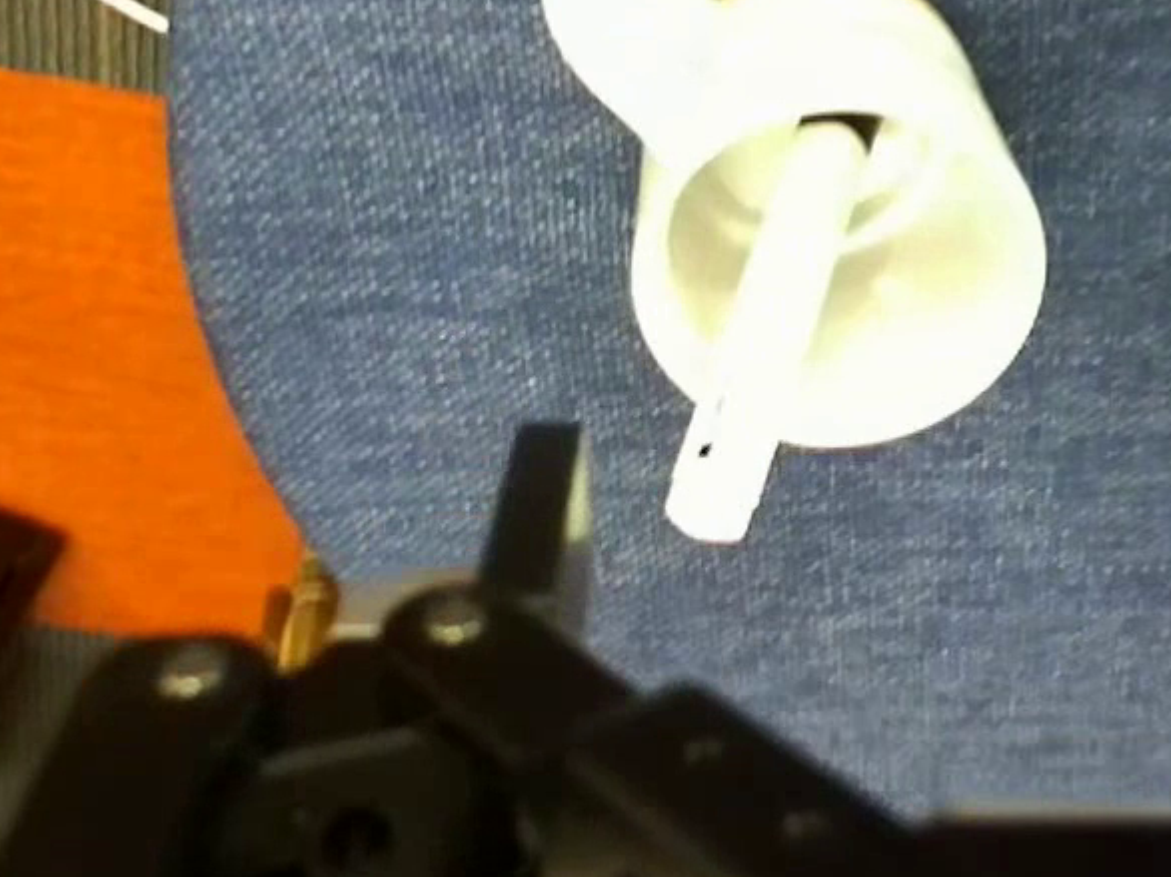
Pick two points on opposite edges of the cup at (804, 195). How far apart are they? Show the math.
Real size: about 8.0 cm
Edges: (633, 238), (1005, 146)
Size in pixels = sqrt((1005 - 633)^2 + (238 - 146)^2) = 383 px
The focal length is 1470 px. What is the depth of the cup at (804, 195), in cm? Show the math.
Depth = focal length * real size / size in pixels = 1470 * 8.0 / 383 = 30.7 cm
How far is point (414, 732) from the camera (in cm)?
11.0
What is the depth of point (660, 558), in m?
0.509
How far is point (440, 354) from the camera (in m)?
0.463
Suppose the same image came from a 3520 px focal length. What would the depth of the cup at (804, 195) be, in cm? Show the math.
Depth = focal length * real size / size in pixels = 3520 * 8.0 / 383 = 73.5 cm
